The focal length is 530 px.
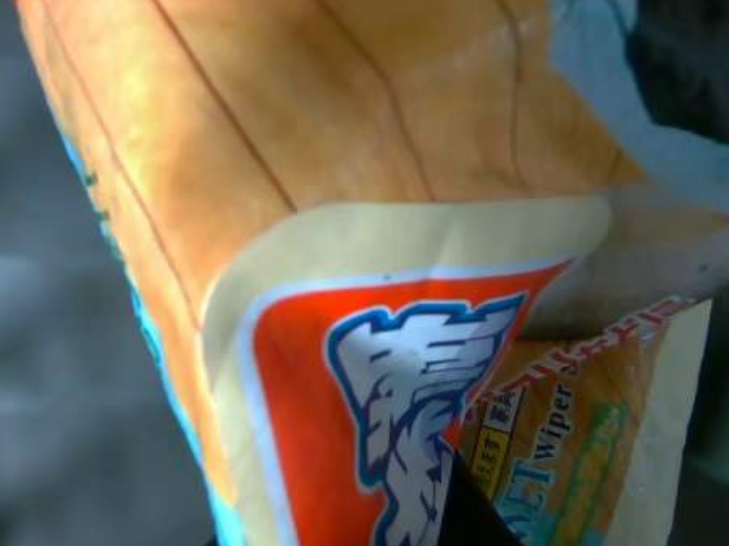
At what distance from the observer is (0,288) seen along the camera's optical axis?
102mm

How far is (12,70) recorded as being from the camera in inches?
3.74

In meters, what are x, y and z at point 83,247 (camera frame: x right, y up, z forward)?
(-0.056, 0.005, 0.103)

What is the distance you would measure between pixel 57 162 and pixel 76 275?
0.02 metres

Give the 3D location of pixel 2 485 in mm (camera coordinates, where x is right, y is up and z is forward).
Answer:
(-77, -45, 109)

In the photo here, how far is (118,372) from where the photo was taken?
10.9 centimetres

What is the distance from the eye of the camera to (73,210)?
0.332 ft

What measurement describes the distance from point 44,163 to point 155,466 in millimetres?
67

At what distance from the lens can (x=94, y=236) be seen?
4.04 inches

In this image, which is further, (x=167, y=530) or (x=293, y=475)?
(x=167, y=530)

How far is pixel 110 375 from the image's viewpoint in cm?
10.9

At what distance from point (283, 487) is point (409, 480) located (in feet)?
0.05

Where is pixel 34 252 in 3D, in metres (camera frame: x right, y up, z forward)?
(-0.065, 0.004, 0.102)

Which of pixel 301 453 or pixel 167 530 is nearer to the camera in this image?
pixel 301 453

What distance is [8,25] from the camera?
94 mm

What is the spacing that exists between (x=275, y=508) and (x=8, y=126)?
88 mm

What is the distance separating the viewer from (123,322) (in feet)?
0.35

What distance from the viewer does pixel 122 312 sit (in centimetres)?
10.6

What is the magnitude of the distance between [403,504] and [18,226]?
90 millimetres
